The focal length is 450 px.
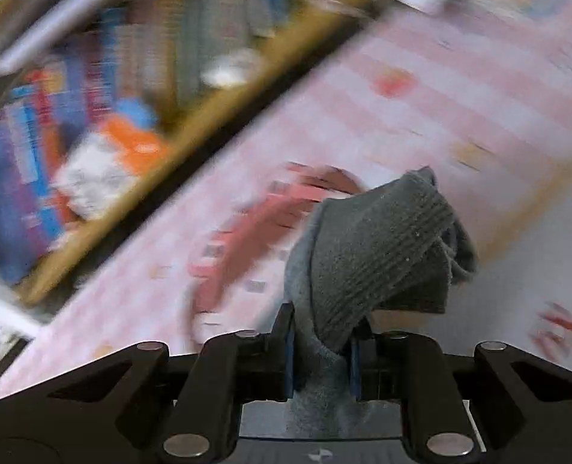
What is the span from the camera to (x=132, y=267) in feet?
1.646

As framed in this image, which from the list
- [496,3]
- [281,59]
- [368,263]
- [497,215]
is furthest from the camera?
[281,59]

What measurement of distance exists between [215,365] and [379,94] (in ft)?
1.177

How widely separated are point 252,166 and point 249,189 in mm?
34

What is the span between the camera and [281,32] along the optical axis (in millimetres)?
522

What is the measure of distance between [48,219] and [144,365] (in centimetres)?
59.9

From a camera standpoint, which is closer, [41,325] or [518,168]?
[518,168]

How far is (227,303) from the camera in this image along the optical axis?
36.0 cm

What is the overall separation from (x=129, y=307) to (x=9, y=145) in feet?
0.958

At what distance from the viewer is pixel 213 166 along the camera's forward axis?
51.0cm

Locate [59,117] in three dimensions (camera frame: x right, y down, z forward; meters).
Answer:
(-0.299, -0.145, 0.519)

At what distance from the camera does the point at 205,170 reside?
20.32 inches

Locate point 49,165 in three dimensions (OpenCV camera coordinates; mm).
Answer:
(-324, -86, 547)

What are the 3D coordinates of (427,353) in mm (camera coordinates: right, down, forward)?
(28, 25, 85)

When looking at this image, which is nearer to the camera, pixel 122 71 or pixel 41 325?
pixel 122 71

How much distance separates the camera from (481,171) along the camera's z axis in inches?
10.76

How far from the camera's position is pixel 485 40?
1.119 feet

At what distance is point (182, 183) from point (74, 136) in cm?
16.2

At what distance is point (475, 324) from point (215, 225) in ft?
0.922

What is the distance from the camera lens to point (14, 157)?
528 millimetres

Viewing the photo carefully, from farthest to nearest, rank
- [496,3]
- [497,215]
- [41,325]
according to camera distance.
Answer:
[41,325], [496,3], [497,215]

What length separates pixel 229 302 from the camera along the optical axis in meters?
0.359

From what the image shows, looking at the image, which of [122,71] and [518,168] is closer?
[518,168]
